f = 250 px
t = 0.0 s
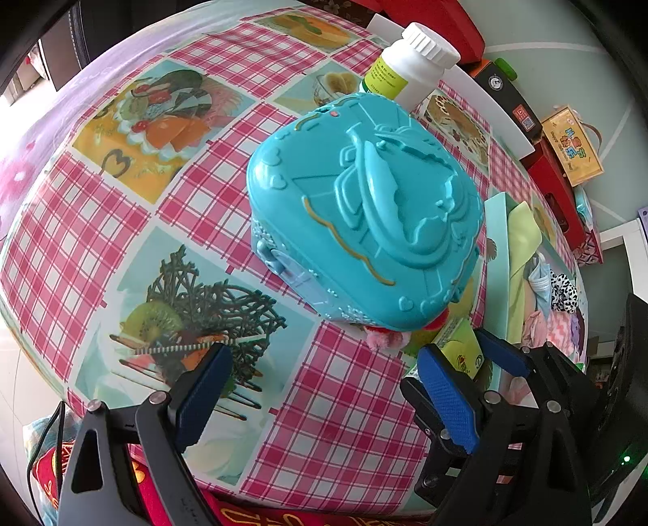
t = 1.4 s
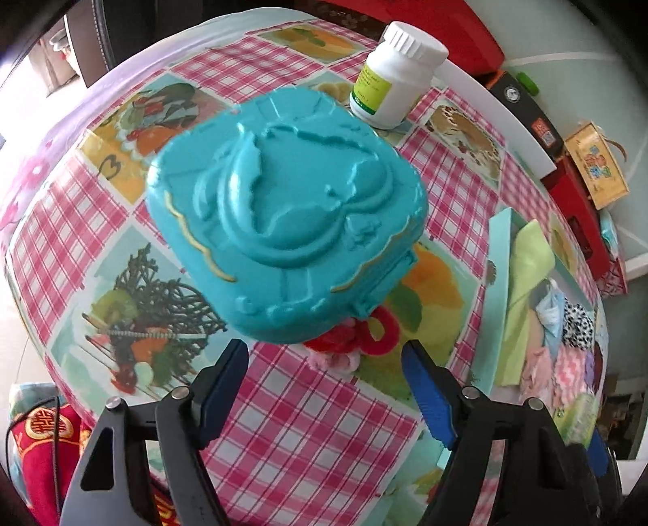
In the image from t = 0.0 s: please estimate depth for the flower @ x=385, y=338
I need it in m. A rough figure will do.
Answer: 0.14
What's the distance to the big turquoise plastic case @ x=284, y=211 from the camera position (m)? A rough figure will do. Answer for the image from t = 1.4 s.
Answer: 0.06
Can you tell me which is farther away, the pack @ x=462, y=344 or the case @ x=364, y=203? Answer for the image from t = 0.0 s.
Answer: pack
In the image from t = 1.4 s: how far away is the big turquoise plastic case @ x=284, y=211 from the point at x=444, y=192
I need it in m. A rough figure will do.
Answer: 0.19
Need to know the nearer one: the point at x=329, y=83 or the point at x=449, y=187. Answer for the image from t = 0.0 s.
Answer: point at x=449, y=187
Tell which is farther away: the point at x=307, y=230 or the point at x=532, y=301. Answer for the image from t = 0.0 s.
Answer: point at x=532, y=301
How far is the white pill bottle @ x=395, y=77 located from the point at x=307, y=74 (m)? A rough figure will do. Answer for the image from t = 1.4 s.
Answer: 0.11
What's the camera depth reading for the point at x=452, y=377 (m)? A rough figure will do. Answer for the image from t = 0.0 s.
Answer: 0.08
